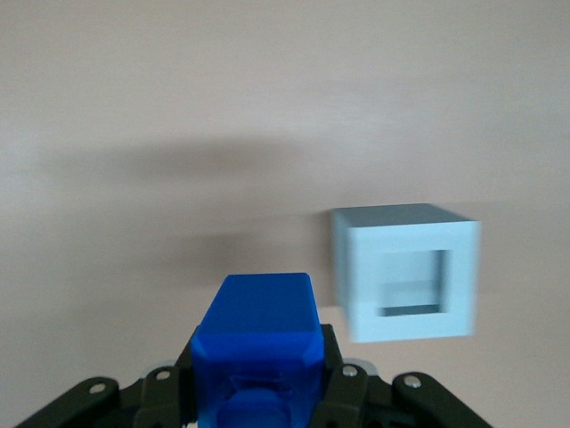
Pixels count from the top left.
How far away from the viewer does pixel (117, 22) sit, in inches? Leave out the unit. Answer: 11.2
camera to pixel (63, 281) distance pls
(in inches) Leave out the unit. Answer: 12.7
At what distance from the camera does pixel (521, 245) appear, in inches? Leave out the unit. Answer: 13.2
